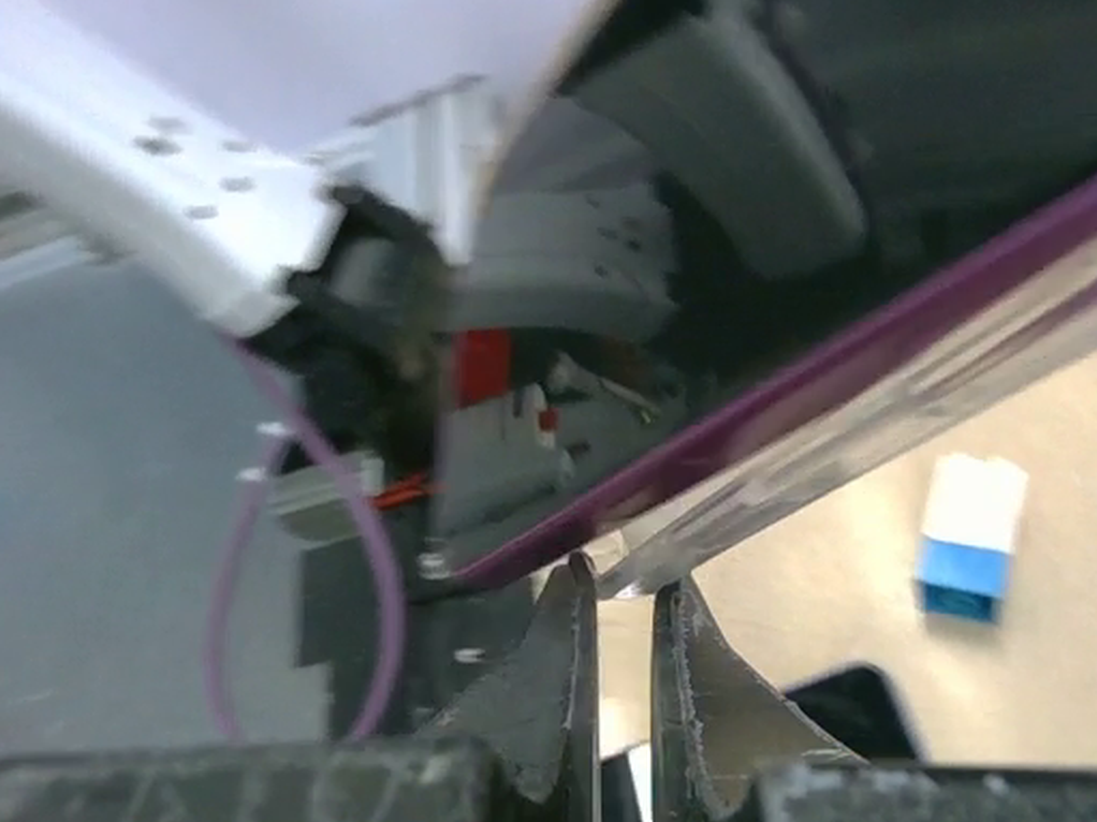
Q: For the log: distance between the phone at (846,705) and the blue block at (960,576)? Roughly is fine. Tell me briefly.
A: Straight line: 7cm.
Q: Does the blue block at (960,576) stretch wider than 1cm?
A: Yes.
Q: how far away is the phone at (846,705) from the camera in this shot
Roughly is fine. Tell me briefly.
A: Roughly 37cm from the viewpoint.
